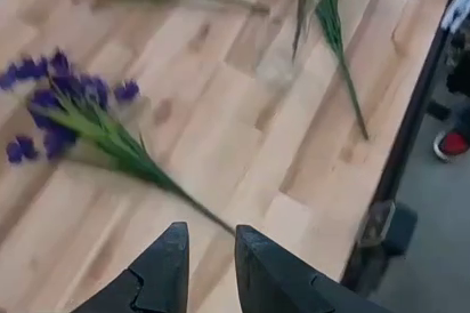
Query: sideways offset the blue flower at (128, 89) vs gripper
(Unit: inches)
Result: Around 2.9 in to the left.
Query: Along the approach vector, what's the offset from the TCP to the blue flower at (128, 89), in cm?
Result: Around 34.3 cm forward.
